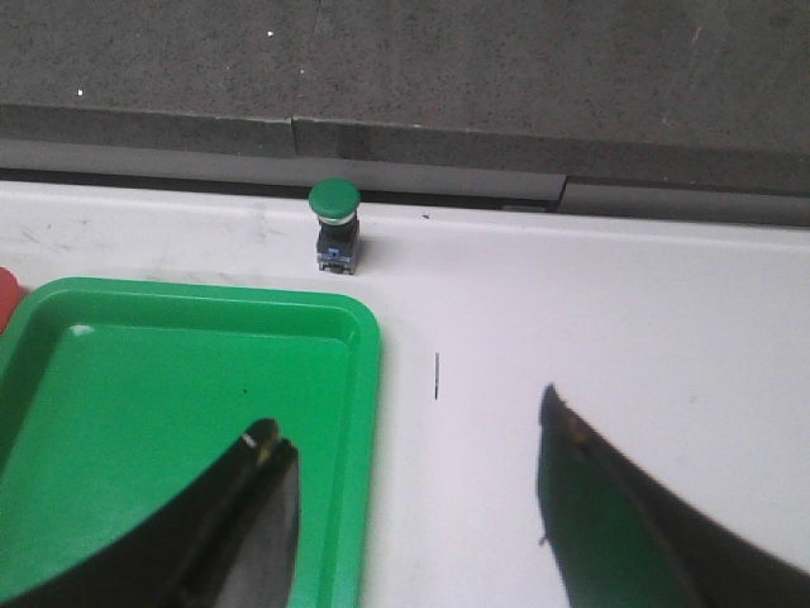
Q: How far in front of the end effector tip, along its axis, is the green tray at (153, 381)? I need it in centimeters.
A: 29.7 centimeters
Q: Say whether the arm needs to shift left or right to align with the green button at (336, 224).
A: left
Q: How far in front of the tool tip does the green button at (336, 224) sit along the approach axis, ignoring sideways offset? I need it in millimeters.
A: 354 millimeters
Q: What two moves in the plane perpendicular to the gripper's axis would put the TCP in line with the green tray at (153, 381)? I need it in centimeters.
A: left: 18.2 centimeters; down: 14.8 centimeters
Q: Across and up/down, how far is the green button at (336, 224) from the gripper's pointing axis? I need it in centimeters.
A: left: 5.4 centimeters; down: 4.7 centimeters
